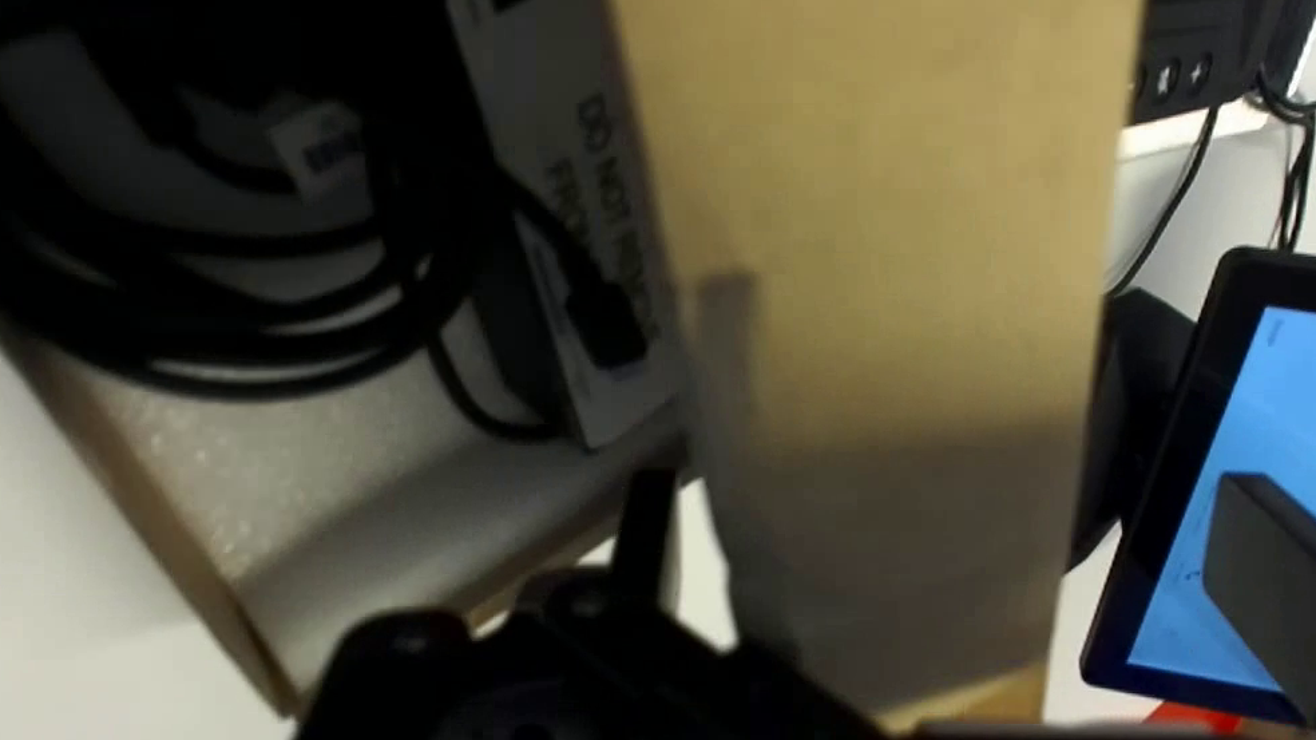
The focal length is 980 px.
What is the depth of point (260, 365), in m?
0.192
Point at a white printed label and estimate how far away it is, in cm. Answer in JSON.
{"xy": [318, 146], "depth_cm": 18.4}
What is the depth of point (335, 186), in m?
0.191
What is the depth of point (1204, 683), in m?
0.497
